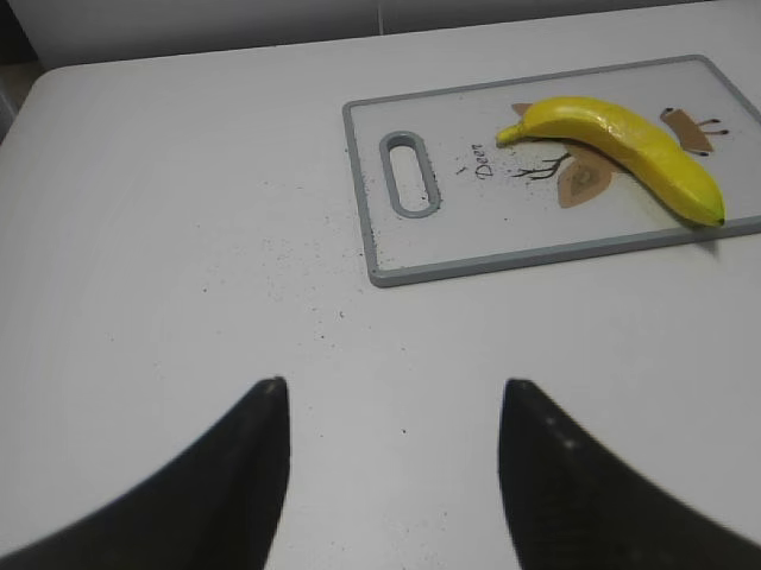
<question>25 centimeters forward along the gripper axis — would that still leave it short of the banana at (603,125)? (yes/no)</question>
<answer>Yes.</answer>
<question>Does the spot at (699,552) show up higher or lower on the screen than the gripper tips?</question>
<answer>Lower.</answer>
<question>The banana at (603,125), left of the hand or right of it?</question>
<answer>right</answer>
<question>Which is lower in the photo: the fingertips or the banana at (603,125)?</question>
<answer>The fingertips.</answer>
